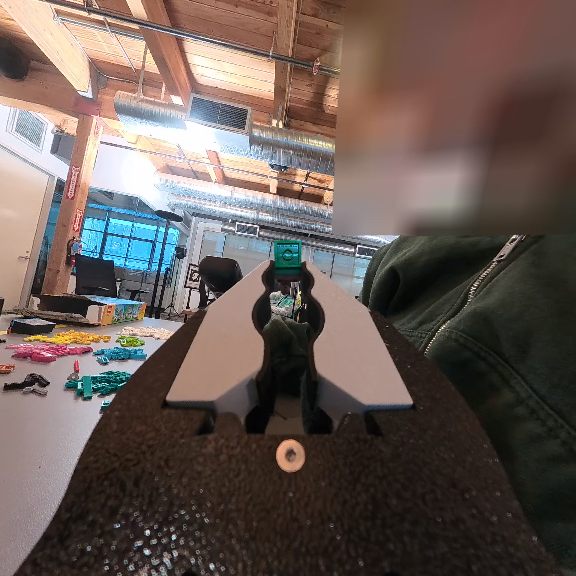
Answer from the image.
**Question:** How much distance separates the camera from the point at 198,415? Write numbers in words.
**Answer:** sixty millimetres

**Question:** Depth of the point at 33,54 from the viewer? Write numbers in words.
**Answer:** three thousand fifty-one millimetres

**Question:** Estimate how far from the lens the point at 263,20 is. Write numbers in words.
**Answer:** two thousand two hundred ninety-two millimetres

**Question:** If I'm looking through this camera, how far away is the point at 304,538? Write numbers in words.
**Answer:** forty millimetres

